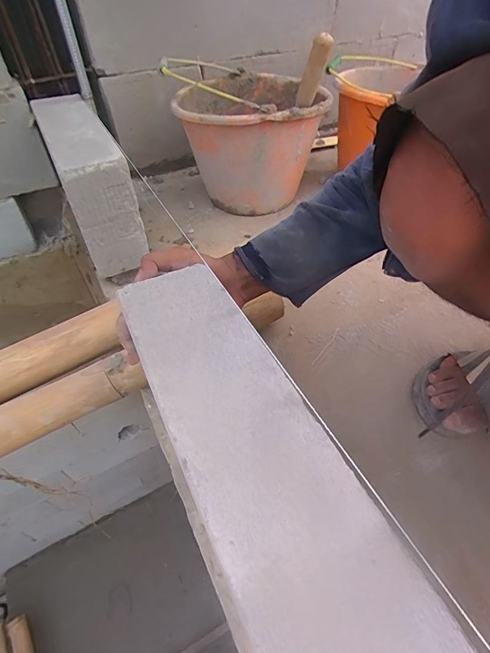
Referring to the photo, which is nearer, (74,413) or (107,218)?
(74,413)

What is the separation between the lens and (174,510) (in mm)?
2175

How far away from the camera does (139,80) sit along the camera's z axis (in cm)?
79.4

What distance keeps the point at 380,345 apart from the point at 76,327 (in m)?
0.46

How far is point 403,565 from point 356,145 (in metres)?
0.83

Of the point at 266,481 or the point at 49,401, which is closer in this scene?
the point at 266,481

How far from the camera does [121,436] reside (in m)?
1.74

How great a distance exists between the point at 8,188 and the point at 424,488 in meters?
0.97

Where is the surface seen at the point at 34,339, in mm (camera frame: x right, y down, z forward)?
(-297, 19, 504)

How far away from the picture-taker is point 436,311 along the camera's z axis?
0.62m

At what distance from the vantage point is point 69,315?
1079 millimetres

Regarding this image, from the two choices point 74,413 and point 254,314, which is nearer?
point 74,413

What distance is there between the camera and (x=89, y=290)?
1058mm

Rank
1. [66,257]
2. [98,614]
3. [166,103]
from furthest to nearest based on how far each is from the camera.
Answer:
1. [98,614]
2. [66,257]
3. [166,103]

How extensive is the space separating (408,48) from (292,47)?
428 mm

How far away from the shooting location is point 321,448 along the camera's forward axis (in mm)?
245

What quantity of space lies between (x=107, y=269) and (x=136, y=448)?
1439 millimetres

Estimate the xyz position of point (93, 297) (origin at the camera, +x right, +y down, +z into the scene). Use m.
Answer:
(-0.457, -0.089, 1.080)

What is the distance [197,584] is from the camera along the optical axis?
2.06 meters

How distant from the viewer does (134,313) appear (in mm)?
335

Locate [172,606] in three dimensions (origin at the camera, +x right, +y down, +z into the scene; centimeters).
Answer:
(-40.5, 156.9, 199.6)

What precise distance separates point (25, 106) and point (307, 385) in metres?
0.80

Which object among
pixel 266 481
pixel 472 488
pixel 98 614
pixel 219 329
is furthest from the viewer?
pixel 98 614
